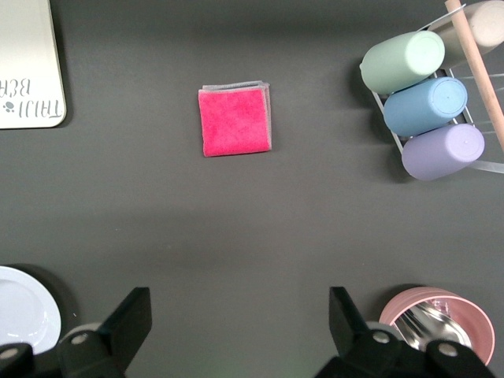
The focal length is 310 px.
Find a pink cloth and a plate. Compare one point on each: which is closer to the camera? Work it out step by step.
Pink cloth: pixel (235, 109), depth ≈ 52.8 cm
Plate: pixel (30, 319), depth ≈ 62.3 cm
Compare the depths: 52.8 < 62.3
Closer to the camera: pink cloth
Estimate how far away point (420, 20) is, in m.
0.51
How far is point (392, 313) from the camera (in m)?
0.55
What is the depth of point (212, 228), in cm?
58.9
